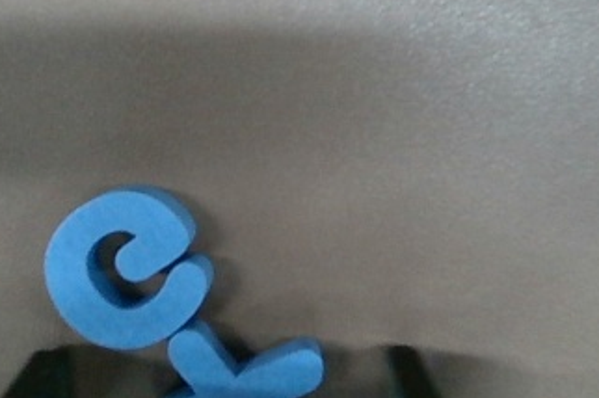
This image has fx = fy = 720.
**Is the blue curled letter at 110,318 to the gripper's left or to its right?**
left

